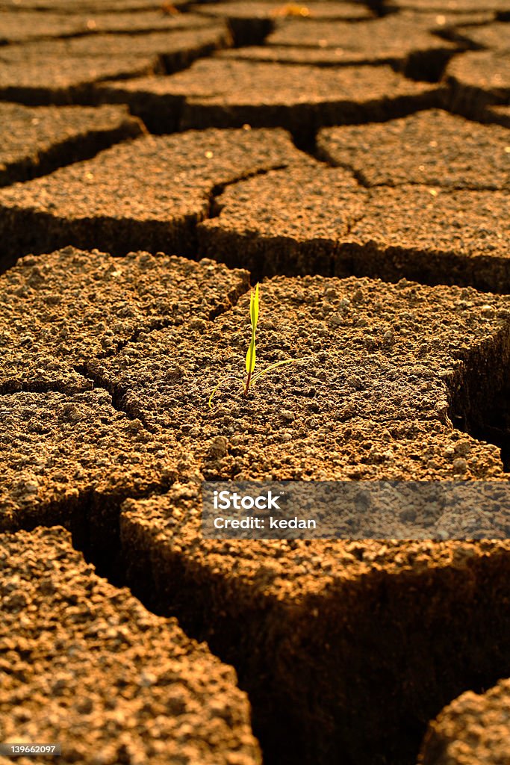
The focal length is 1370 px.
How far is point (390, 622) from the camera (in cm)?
51.3
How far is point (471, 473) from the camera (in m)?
0.544
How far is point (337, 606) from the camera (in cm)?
50.5
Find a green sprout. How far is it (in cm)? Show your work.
Pixel: (252, 351)
Endpoints: (244, 394), (257, 282)
Size in pixels = √((257 − 244)² + (394 − 282)²) = 113 px
Physical size ≈ 4.8 cm
Depth = focal length × physical size / size in pixels = 1370 × 4.8 / 113 = 58.2 cm
